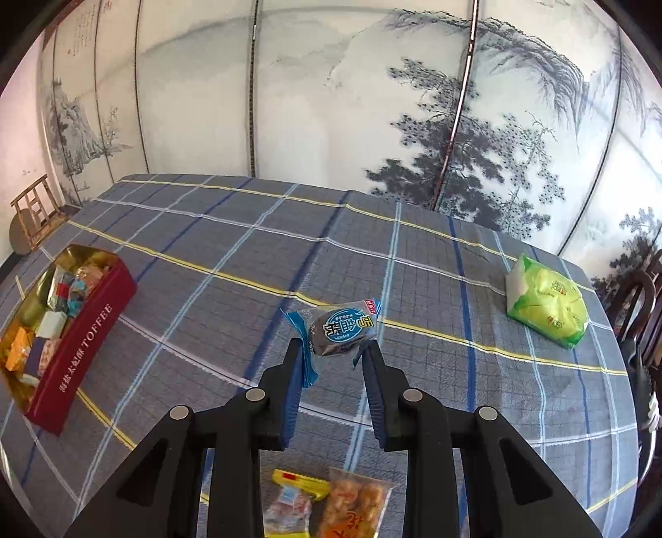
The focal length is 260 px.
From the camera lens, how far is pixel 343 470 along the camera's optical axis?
156 mm

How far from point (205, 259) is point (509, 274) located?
44.4 centimetres

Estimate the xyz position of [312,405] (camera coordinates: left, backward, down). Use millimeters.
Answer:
(16, -194, 105)

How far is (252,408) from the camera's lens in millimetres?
72

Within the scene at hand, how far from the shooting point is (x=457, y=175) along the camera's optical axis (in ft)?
1.699

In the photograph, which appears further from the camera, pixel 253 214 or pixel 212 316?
pixel 253 214

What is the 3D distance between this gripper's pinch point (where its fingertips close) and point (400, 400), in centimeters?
5.7

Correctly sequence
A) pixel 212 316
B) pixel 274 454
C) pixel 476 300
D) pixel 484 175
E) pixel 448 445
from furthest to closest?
pixel 484 175 > pixel 476 300 > pixel 212 316 > pixel 274 454 > pixel 448 445

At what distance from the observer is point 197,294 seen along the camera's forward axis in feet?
0.876

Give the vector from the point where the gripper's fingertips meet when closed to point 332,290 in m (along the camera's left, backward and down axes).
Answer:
(0.000, -0.161, -0.024)

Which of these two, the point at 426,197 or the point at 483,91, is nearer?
the point at 483,91

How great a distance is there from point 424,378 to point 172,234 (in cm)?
40.1

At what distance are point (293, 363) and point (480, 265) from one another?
358 mm

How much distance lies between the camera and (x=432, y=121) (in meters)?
0.449

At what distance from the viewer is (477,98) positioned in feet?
1.232

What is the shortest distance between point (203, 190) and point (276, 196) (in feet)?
0.546

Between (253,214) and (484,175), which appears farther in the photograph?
(484,175)

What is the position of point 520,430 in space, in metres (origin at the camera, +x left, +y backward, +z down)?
(-0.191, -0.171, 0.153)

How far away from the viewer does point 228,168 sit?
666 millimetres

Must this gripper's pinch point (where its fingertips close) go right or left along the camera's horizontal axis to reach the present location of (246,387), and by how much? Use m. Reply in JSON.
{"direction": "left", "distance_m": 0.075}

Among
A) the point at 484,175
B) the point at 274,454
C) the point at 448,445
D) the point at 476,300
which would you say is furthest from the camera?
the point at 484,175

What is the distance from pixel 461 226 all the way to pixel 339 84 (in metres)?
0.408

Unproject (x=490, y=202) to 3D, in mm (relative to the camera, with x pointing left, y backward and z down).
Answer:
(-407, -541, -199)

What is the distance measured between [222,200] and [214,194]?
43mm

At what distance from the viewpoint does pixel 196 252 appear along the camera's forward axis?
319 millimetres

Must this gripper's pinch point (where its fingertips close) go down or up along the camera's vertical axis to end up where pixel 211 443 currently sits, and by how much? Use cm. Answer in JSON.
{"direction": "down", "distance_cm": 1.8}

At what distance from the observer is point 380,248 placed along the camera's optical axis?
1.161 feet
